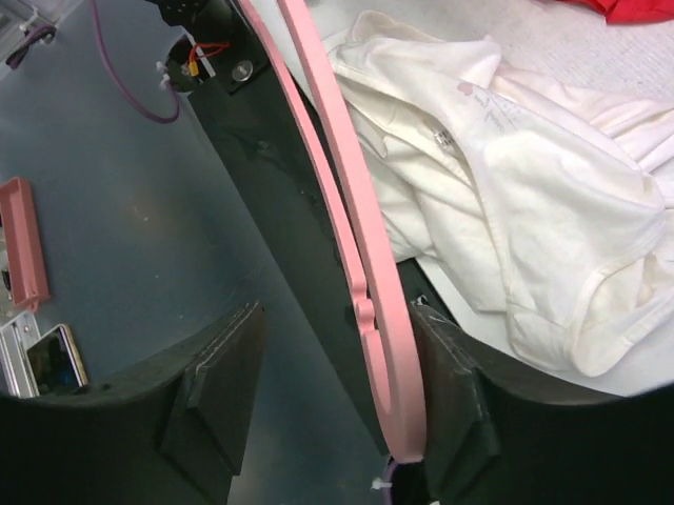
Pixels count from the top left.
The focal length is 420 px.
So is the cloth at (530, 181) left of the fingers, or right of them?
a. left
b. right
b
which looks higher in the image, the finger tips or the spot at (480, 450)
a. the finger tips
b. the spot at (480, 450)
a
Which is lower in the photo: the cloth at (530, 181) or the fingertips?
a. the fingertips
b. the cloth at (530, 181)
a
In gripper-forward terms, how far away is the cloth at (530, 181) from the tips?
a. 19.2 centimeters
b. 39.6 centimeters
a
